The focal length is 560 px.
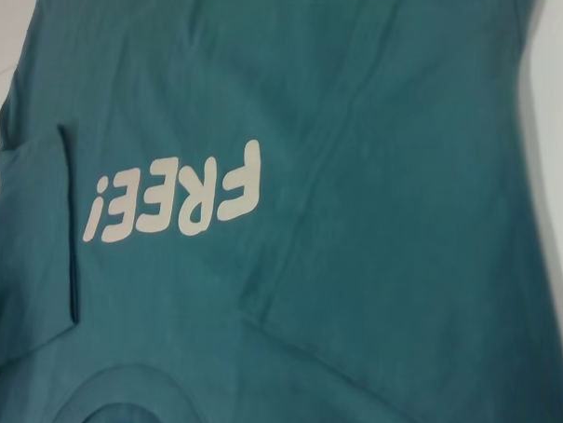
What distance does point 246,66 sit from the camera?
372 millimetres

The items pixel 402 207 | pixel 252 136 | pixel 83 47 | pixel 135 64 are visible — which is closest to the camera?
pixel 402 207

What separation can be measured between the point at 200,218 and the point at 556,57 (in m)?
0.218

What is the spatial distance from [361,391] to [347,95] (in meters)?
0.155

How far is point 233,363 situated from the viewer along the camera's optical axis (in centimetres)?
31.0

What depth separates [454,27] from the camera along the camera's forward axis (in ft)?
0.913

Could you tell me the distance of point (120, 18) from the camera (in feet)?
1.625

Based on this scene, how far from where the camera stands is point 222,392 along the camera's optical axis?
0.309m

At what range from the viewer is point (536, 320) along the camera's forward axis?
0.220m

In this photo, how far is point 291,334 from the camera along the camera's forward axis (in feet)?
0.954

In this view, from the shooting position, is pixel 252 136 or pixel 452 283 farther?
pixel 252 136

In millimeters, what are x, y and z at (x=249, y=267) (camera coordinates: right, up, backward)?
(-18, -32, -322)

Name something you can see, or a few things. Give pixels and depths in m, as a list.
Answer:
- shirt (343,218): 0.289 m

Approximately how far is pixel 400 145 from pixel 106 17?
1.138ft

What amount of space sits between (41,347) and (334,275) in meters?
0.263

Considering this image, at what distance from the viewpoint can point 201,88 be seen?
15.60 inches

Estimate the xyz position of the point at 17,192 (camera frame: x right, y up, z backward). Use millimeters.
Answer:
(-234, 17, -510)

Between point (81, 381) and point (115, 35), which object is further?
point (115, 35)
